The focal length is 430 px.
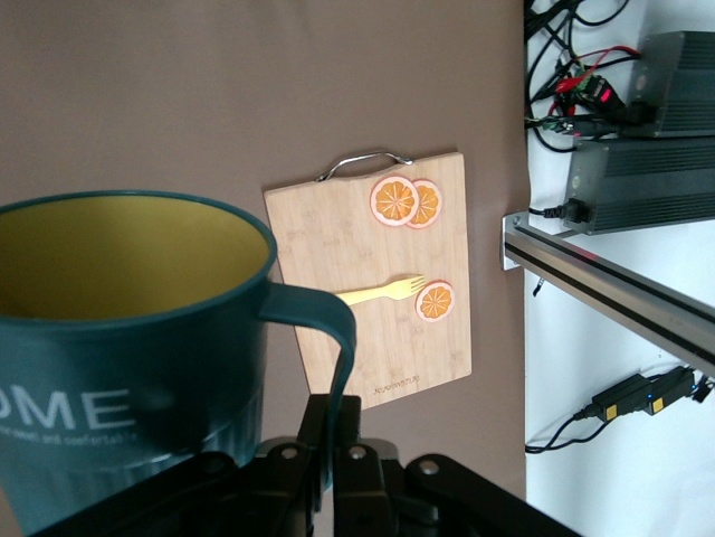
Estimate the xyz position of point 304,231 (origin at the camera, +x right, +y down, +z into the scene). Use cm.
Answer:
(-6.4, -4.8, 49.1)

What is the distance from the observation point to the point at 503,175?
0.56 m

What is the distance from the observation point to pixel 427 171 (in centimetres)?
50.8

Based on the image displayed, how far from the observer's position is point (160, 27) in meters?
0.40

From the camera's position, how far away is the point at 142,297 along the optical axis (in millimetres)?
154

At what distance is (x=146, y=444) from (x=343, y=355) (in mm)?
52

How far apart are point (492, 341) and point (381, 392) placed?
18.9cm

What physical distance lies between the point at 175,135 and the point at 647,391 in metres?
0.88

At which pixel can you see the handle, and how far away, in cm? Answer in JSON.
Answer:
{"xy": [340, 337], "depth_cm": 11.6}

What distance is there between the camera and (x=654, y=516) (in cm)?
104.2

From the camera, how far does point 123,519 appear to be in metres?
0.09

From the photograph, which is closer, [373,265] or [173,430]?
[173,430]

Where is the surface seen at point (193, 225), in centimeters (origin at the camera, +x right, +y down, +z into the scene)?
(-5.6, -1.6, 14.5)

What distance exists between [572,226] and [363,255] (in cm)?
30.7

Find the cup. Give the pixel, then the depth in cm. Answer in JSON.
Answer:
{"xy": [122, 346], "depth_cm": 8.5}

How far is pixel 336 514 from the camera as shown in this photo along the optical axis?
9.0 cm

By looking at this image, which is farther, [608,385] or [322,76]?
[608,385]

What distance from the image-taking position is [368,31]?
448 mm

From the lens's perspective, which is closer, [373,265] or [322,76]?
[322,76]
